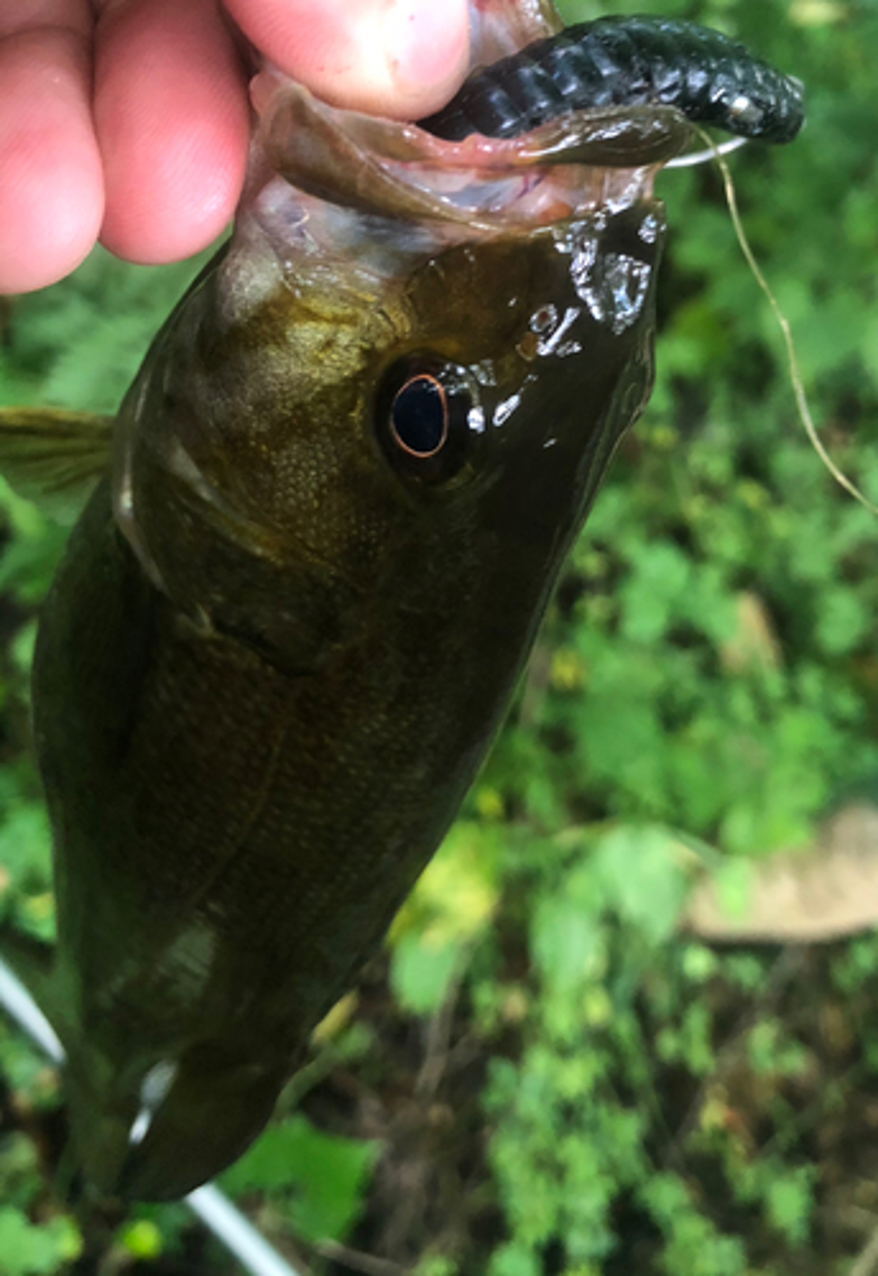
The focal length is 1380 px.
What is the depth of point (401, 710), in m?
0.207
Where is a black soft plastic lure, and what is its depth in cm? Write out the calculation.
Location: (626, 80)
Edges: (422, 121), (795, 80)
Size in the image = √((795 − 422)² + (121 − 80)²) = 375 px
Physical size ≈ 5.0 cm
Distance = focal length × physical size / size in the image = 1380 × 5.0 / 375 = 18.4 cm
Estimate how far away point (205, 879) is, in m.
0.237
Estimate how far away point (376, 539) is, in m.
0.190
